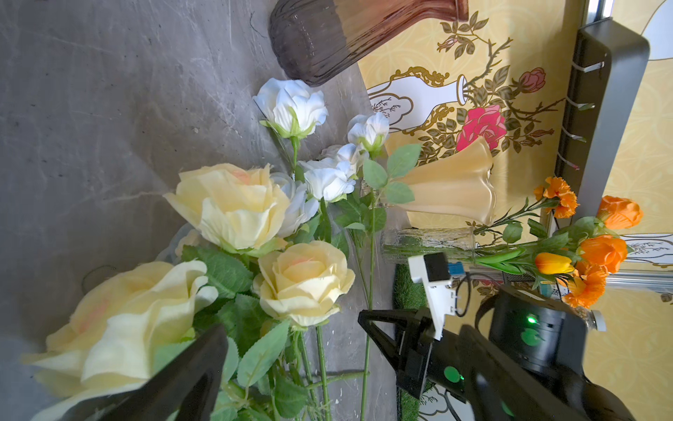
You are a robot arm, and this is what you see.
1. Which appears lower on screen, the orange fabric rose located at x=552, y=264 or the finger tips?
The finger tips
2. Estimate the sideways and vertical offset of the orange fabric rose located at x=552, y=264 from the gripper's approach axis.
34.0 cm right; 15.9 cm down
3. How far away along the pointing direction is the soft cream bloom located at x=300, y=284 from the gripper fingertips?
6.3 cm
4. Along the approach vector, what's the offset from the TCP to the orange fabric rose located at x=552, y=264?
22.9 cm
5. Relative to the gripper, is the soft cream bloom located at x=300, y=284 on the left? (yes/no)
Yes
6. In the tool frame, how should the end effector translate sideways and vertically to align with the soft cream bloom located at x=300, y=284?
2.7 cm left; 3.5 cm down
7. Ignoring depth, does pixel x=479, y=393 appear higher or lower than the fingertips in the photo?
Lower
